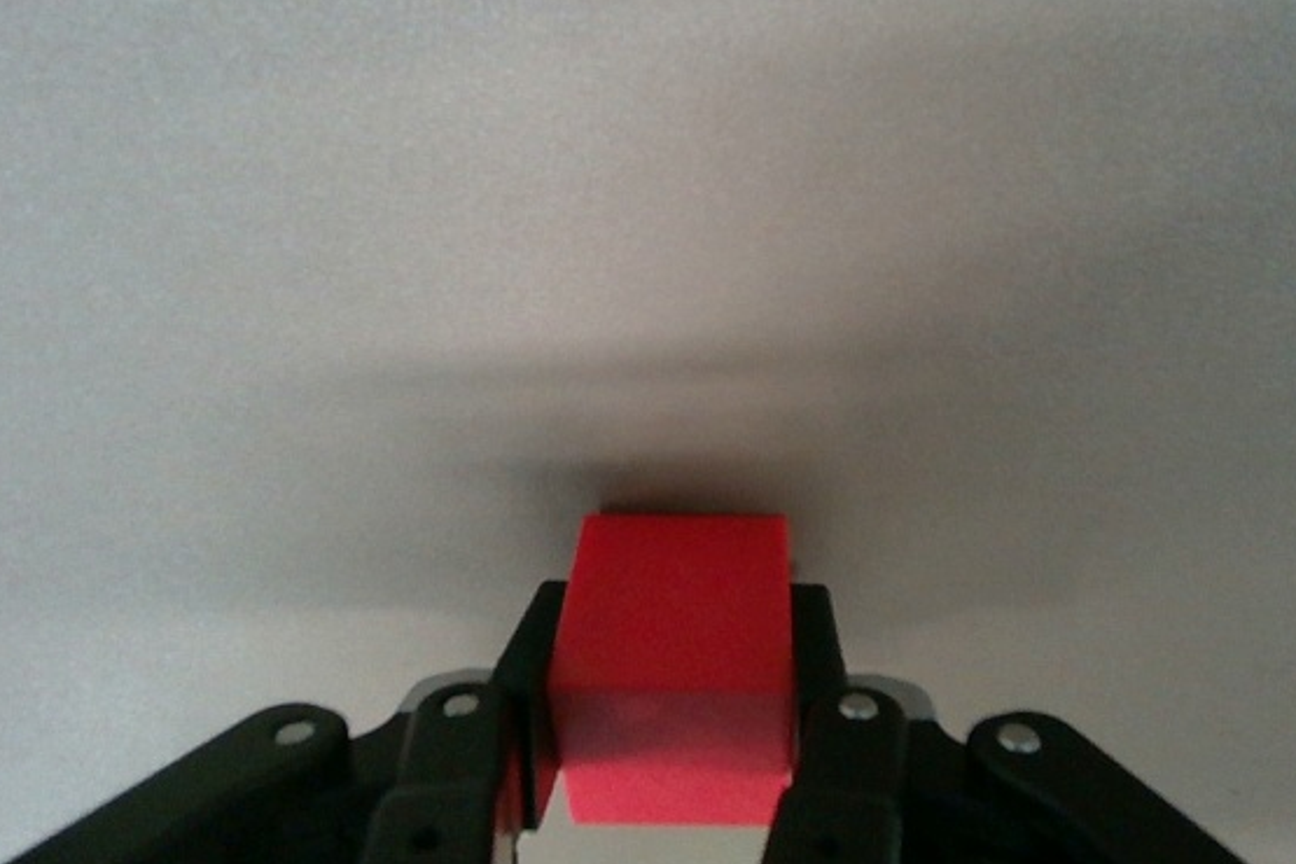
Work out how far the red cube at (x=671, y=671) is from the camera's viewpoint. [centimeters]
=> 12.3
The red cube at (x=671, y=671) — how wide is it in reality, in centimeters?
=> 3.3
